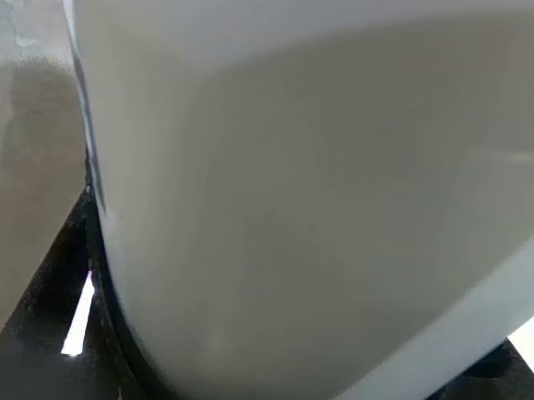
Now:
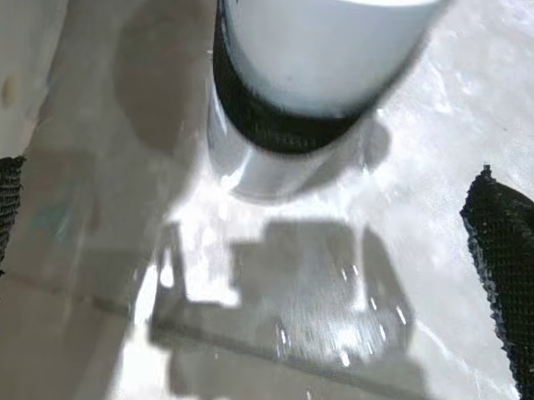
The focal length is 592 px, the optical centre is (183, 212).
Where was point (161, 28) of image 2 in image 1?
[28, 125]
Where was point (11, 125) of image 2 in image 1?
out of view
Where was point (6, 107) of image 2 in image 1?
out of view
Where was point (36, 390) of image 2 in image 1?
out of view
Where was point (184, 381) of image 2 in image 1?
out of view
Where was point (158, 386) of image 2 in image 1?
out of view
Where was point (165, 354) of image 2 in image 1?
out of view
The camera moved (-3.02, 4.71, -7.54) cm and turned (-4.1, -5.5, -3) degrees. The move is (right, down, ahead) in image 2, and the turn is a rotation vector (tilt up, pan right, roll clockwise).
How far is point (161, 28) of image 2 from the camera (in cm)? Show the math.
Match in image 1: (28, 125)
Lens distortion: small
Without the rotation = (28, 125) rotated by (4.1, 5.5, 3) degrees = (92, 77)
Disparity in x = 92 - 161 = -69 px
Pixels from centre = 92 - 183 = -91 px
Depth = (focal length * move right - pixels from centre * move ahead) / disparity = (592 * (-3.02) - (-91) * (-7.54)) / (-69) = (-1787.84 - 686.14) / (-69) = -2473.98 / (-69) = 35.9 cm
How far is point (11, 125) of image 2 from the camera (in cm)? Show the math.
Match in image 1: out of view, so can't triangulate
Depth by eye ~ 32.9 cm
